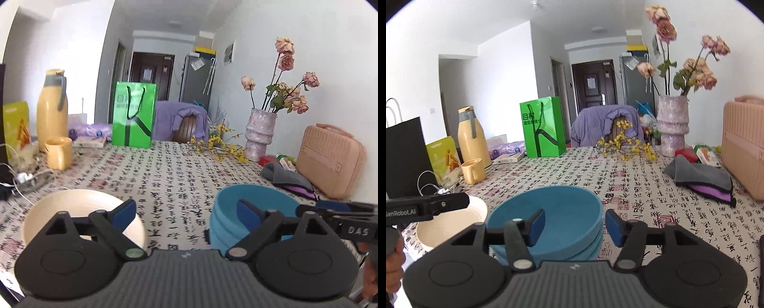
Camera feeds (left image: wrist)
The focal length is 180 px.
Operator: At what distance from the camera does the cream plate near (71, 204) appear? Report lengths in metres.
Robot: 0.26 m
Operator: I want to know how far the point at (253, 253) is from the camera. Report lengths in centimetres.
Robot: 6 cm
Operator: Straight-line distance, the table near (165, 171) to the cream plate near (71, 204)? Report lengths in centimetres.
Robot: 32 cm
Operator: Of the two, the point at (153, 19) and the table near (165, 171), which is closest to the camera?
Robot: the table near (165, 171)
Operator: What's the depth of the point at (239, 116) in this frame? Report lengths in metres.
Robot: 1.84 m
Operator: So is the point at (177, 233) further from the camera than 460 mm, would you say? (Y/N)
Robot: N
